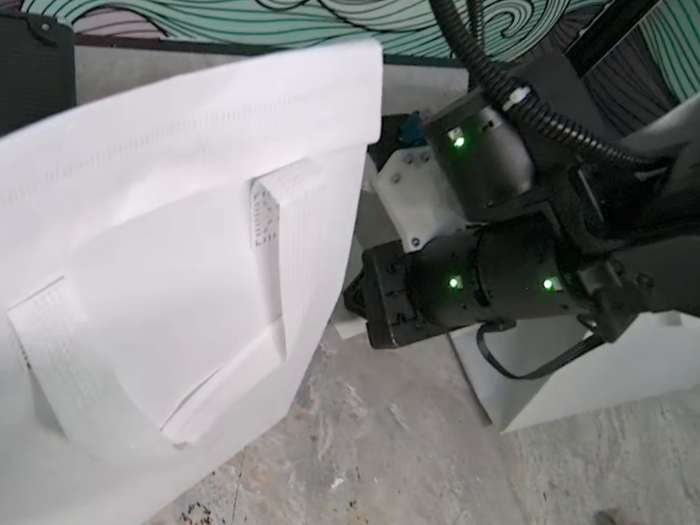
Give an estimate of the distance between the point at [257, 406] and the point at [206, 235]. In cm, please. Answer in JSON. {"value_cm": 13}
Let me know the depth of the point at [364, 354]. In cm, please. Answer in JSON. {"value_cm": 49}
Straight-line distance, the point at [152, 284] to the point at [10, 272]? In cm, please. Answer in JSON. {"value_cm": 6}
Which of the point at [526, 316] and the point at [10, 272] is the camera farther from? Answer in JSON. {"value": "point at [526, 316]"}
